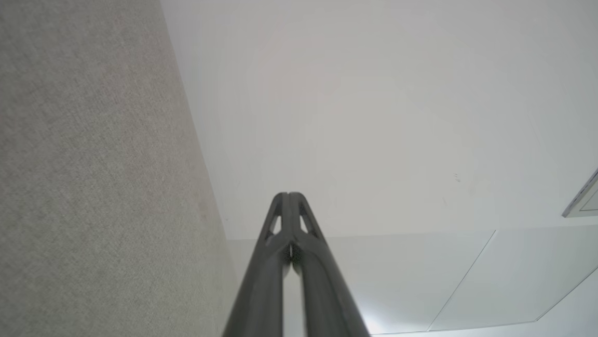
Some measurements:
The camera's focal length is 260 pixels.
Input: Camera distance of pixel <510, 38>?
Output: Depth: 43.5 cm.
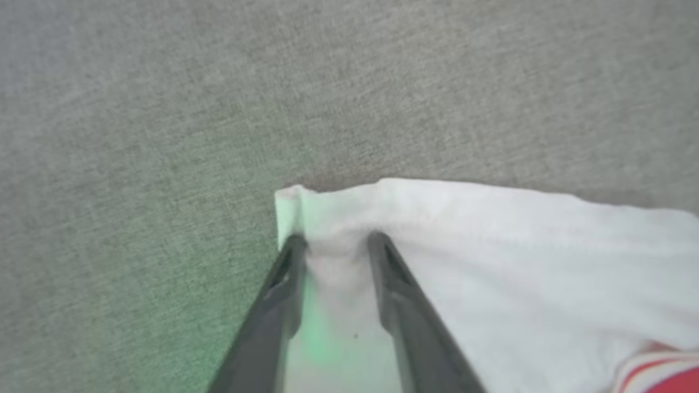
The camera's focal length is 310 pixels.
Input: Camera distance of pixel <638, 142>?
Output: Depth: 12.2 cm.
